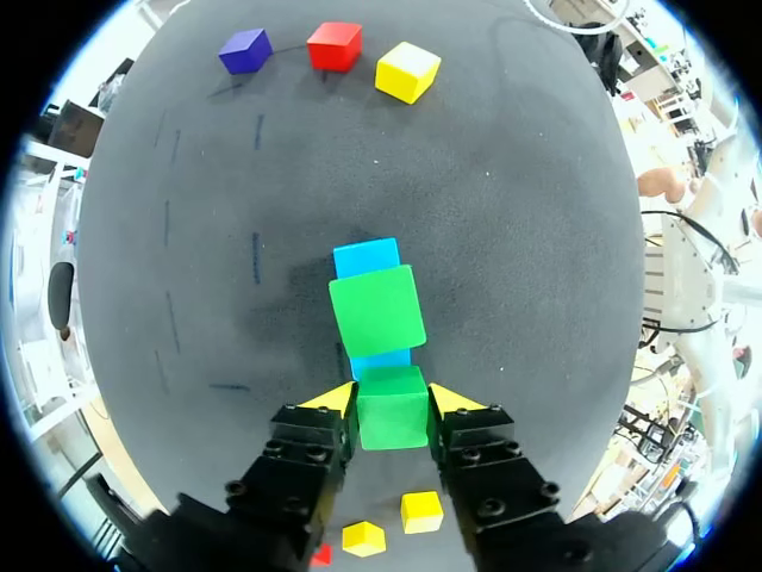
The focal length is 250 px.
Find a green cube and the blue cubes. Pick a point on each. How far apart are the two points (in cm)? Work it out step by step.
Green cube: at (393, 417), depth ≈ 9.8 cm
Blue cubes: at (367, 257), depth ≈ 11.6 cm
Difference in the image plane ≈ 7.1 cm
Depth difference = 11.6 − 9.8 = 1.8 cm
Straight-line distance = √(difference in the image plane² + depth difference²) = √(7.1² + 1.8²) = 7.3 cm
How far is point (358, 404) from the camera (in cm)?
9.7
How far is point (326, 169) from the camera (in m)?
0.14
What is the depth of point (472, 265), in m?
0.15
